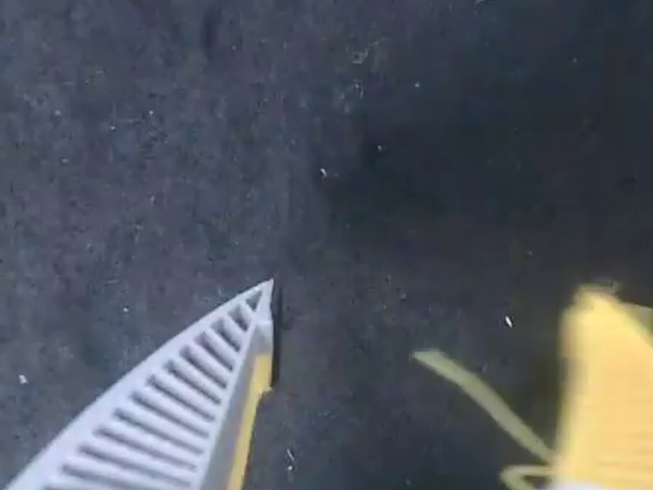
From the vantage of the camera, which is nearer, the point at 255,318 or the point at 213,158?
the point at 255,318

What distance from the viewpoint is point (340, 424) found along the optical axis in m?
0.174

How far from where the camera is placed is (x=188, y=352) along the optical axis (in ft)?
0.354

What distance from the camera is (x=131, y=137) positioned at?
16.0 centimetres

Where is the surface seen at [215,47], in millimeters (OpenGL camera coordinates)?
(-26, 46, -156)

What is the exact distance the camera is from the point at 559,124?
0.522 feet

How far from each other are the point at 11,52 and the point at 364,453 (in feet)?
0.427

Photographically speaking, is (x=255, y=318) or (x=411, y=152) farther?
(x=411, y=152)

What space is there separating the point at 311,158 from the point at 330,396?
0.201ft

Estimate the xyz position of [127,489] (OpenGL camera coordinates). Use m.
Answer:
(-0.024, -0.029, -0.083)

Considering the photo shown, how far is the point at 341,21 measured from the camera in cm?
15.4

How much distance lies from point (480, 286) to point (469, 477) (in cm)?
5.2

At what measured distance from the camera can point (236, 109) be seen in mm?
158

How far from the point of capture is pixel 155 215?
0.537 ft

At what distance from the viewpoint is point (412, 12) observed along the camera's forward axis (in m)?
0.154

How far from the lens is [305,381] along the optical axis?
172 mm

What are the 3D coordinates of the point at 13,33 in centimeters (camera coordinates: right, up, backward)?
(-7.1, 4.9, -15.5)

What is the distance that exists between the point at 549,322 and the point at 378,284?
0.149ft

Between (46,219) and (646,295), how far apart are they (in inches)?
5.93

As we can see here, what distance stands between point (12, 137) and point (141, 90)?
0.032 meters
